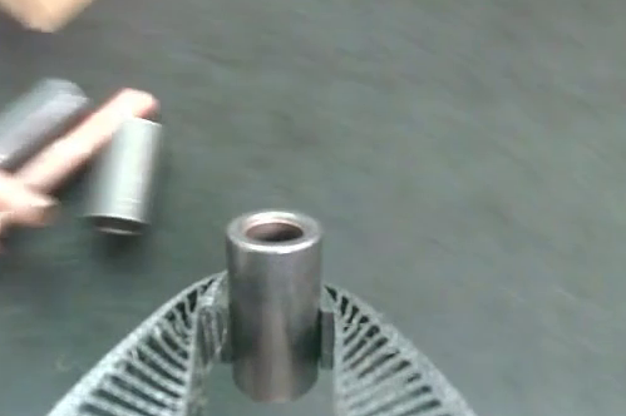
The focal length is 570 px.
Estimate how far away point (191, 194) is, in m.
0.20
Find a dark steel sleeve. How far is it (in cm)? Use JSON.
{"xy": [274, 257], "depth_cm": 10.4}
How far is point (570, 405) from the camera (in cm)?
16.3
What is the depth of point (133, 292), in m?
0.18
